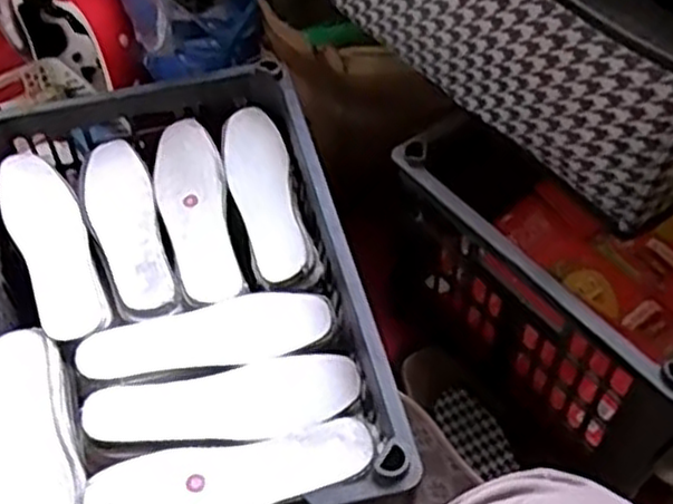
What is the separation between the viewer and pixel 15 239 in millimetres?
779

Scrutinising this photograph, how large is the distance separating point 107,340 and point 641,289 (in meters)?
0.574

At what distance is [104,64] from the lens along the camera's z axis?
1130 millimetres

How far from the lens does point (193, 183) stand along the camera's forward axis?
2.729 feet

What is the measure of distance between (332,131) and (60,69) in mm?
485

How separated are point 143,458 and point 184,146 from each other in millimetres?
359

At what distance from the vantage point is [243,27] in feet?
3.223

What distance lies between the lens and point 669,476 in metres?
0.800

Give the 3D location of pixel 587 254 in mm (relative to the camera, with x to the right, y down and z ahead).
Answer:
(286, 3, 950)

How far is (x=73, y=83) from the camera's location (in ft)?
3.884

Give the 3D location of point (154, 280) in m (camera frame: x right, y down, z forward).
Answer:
(-0.174, 0.027, 0.766)

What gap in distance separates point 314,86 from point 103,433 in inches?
17.80

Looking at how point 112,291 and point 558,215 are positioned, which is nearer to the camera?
point 112,291

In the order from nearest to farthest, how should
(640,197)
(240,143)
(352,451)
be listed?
(352,451), (640,197), (240,143)

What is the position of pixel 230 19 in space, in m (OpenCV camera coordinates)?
(-0.127, -0.277, 0.961)

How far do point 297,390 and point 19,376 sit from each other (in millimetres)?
243

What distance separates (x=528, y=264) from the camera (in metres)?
0.707

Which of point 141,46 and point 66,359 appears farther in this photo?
point 141,46

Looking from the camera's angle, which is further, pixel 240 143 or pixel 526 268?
pixel 240 143

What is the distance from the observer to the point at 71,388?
69.8 centimetres

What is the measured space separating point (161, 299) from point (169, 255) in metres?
0.047

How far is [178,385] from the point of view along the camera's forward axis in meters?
0.697

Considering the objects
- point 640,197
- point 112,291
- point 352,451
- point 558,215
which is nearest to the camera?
point 352,451
